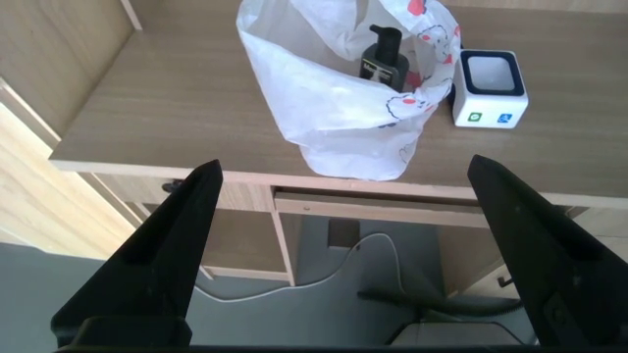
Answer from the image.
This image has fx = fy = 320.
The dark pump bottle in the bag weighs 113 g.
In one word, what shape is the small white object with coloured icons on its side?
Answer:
Cube
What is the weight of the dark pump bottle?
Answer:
113 g
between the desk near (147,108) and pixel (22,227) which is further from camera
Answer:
Pixel (22,227) is farther.
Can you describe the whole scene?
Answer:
A wooden desk holds an open white plastic bag with a dark pump bottle inside, next to a small white cube with a dark-rimmed top. Below the desktop are wooden compartments and a grey floor with a pale cable running across it. Two black gripper fingers reach in from the left and right.
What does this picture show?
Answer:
A wooden desk seen from above, with an open white plastic bag holding a dark pump bottle and a small white box-shaped object beside it, framed by two black gripper fingers.
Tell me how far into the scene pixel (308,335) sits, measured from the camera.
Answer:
Depth: 100 centimeters.
